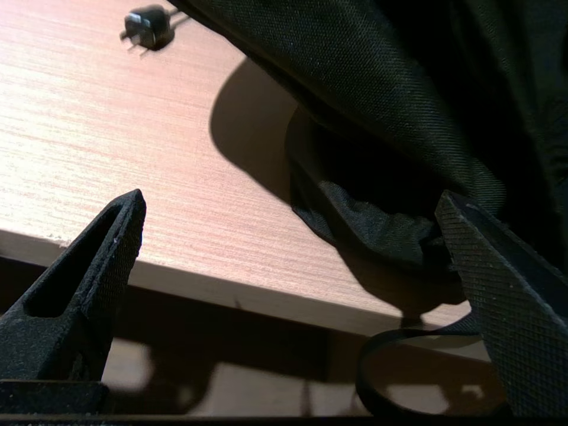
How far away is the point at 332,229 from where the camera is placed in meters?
0.226

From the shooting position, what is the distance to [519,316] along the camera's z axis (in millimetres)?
83

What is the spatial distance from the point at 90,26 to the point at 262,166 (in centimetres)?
21.7

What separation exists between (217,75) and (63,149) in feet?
0.464

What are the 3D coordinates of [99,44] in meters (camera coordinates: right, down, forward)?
(-0.159, -0.145, 0.321)

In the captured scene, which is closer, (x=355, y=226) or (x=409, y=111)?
(x=409, y=111)

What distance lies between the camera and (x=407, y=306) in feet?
0.741

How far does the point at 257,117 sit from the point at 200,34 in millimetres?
123

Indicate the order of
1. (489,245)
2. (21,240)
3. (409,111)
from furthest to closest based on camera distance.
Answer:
1. (21,240)
2. (409,111)
3. (489,245)

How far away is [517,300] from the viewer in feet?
0.274

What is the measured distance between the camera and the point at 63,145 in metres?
0.249

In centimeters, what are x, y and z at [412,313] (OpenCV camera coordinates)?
(7.4, 5.8, 22.4)

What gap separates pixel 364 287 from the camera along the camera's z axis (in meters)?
0.228

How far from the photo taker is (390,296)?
0.228 m

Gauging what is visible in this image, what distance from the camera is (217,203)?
0.244m

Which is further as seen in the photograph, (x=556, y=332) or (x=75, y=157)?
(x=75, y=157)

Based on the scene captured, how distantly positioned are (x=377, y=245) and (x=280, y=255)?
0.080 m
